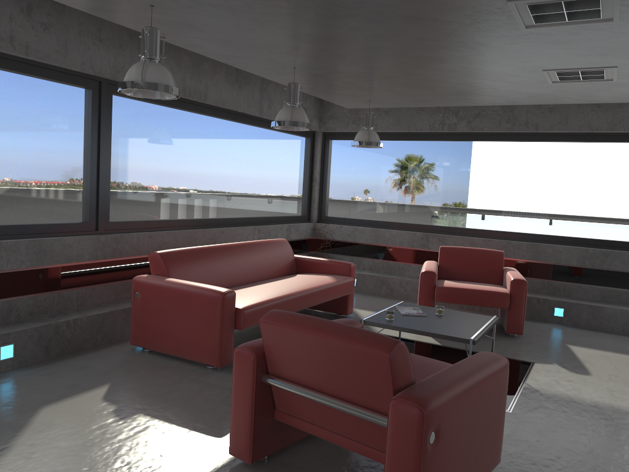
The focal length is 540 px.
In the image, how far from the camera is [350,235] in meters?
8.68

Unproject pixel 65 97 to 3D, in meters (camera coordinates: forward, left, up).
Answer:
(4.93, 2.26, 1.25)

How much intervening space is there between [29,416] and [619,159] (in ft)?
23.2

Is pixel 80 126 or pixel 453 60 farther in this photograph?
pixel 80 126

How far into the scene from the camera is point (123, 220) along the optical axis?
565 centimetres

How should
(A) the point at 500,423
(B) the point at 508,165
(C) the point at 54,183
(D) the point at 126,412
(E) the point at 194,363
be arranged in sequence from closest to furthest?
1. (A) the point at 500,423
2. (D) the point at 126,412
3. (E) the point at 194,363
4. (C) the point at 54,183
5. (B) the point at 508,165

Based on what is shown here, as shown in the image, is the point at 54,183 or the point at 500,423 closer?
the point at 500,423

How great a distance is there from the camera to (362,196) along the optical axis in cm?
875

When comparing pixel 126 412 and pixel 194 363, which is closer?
pixel 126 412

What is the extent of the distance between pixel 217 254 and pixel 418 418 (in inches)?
143

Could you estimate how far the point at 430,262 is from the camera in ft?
22.7

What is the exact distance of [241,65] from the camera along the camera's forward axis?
5.11 m

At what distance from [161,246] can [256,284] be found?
1179mm

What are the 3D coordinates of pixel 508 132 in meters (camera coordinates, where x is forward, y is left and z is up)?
(7.56, -2.70, 1.44)

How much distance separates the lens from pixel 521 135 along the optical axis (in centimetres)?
751

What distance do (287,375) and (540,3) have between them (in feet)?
8.17

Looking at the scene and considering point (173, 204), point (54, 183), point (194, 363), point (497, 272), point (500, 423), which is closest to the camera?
point (500, 423)

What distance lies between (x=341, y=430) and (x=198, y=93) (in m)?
4.62

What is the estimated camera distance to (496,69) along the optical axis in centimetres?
468

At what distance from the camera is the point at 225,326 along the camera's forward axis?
4.41 metres

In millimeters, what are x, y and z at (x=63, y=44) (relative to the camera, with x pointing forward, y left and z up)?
(4702, 2166, 1652)

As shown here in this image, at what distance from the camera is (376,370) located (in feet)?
7.96

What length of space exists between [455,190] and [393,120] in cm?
141
